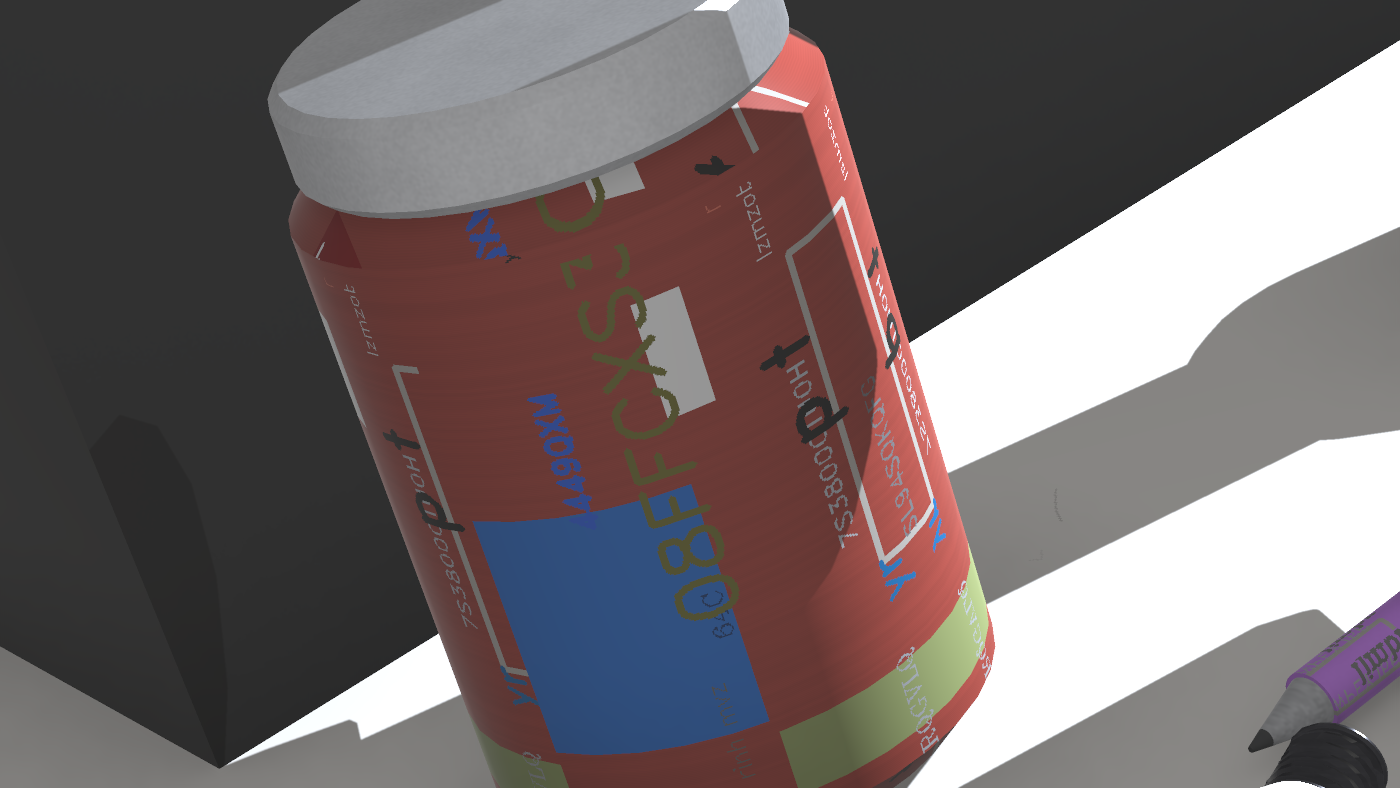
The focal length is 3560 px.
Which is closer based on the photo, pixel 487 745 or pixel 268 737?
pixel 487 745

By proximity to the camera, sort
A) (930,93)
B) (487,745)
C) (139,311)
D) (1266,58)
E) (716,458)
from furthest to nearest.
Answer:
(1266,58)
(930,93)
(139,311)
(487,745)
(716,458)

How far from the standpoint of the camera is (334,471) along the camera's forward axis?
58.8 centimetres

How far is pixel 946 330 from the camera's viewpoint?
0.66m

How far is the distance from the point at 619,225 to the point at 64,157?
0.392 feet

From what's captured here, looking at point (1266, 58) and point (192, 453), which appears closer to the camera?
point (192, 453)

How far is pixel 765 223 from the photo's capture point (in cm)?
47.9

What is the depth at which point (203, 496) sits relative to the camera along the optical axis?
57.4 cm

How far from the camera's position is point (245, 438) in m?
0.58

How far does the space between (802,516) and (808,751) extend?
0.04 meters

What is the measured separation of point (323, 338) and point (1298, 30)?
223 millimetres

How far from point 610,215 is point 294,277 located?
0.396ft

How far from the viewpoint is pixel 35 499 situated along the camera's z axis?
59.4 cm

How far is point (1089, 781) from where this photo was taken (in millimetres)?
506

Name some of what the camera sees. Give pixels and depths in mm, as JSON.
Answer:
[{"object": "jar", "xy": [636, 388], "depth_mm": 478}]

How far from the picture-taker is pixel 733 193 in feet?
1.56

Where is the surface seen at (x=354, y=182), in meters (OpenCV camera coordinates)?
(-0.046, -0.028, 0.478)

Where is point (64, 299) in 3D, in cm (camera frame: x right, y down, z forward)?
(-9.9, -1.5, 55.3)
